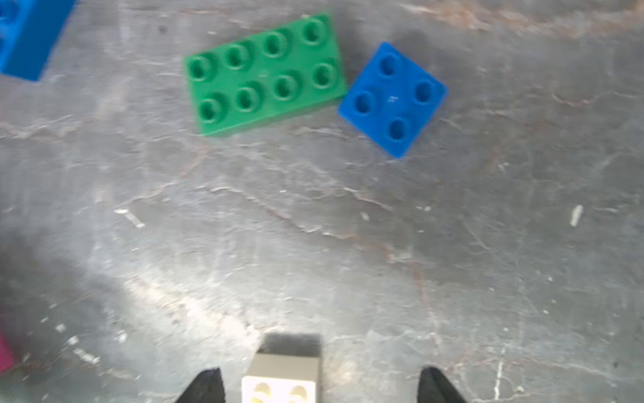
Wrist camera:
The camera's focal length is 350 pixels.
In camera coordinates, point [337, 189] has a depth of 0.162 meters.
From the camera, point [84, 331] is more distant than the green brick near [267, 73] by 0.043 meters.
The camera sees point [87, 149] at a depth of 0.171 meters.
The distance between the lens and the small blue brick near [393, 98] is 0.135 meters.
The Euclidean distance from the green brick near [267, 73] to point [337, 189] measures 0.057 meters.
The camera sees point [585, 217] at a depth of 0.153 meters.
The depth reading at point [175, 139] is 0.166 meters.
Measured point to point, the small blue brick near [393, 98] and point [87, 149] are 0.149 meters apart.
